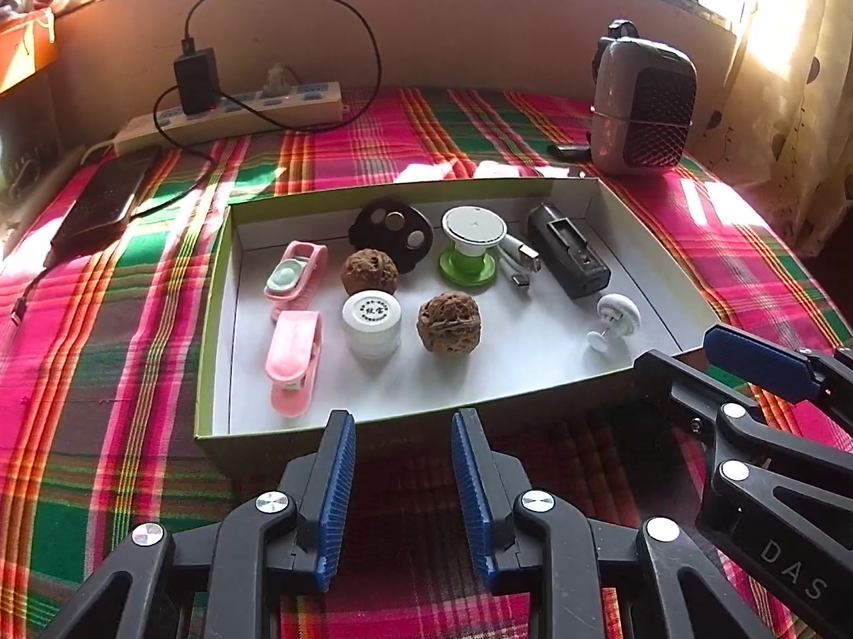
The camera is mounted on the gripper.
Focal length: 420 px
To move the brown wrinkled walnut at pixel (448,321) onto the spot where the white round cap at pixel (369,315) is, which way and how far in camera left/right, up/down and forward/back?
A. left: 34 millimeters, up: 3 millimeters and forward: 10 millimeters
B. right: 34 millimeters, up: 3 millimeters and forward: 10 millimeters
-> A.
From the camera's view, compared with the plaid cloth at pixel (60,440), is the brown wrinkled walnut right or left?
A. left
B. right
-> B.
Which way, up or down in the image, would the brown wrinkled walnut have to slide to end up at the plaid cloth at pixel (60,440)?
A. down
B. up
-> A.
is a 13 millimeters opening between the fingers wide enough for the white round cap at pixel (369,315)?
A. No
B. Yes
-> A.
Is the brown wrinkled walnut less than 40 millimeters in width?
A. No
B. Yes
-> B.
